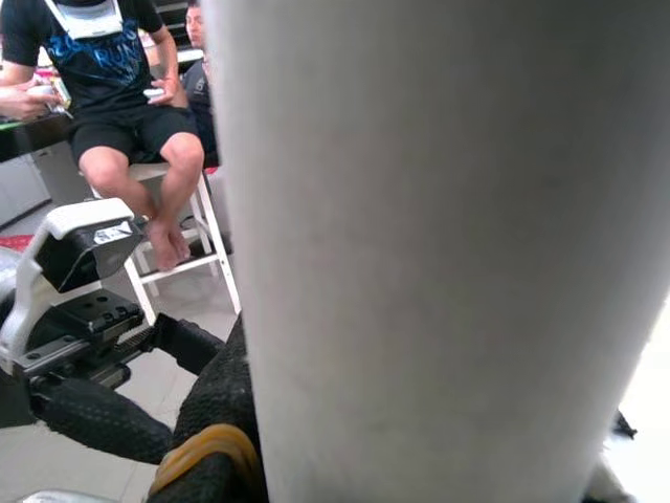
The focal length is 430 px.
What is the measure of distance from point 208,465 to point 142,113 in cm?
134.3

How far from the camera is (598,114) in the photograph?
3.8 centimetres

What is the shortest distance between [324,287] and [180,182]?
124.4cm

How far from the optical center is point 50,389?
194 millimetres

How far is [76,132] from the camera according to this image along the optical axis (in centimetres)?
120.7

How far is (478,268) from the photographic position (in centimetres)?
4.4

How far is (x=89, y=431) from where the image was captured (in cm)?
18.8

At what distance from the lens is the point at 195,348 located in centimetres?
23.4

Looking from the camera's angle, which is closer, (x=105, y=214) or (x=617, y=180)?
(x=617, y=180)

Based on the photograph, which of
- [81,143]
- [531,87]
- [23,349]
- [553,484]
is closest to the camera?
[531,87]

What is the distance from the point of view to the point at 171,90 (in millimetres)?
1294

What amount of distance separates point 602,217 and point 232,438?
5.7 cm

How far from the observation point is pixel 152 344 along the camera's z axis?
24.0 centimetres

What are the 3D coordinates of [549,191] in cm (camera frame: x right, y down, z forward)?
(2.1, -0.6, 4.0)

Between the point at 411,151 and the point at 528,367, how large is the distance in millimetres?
29

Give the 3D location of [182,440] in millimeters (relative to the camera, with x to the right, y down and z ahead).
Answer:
(-22, 29, 64)

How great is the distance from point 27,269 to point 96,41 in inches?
47.11

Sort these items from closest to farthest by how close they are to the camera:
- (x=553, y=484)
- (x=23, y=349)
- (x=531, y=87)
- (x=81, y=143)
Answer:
(x=531, y=87)
(x=553, y=484)
(x=23, y=349)
(x=81, y=143)

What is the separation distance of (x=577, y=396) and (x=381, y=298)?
0.028 metres

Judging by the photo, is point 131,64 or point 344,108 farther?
point 131,64

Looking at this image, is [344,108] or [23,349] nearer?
[344,108]

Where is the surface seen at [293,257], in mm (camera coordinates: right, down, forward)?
(-4, 1, 49)

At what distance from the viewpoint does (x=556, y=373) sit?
4.9cm
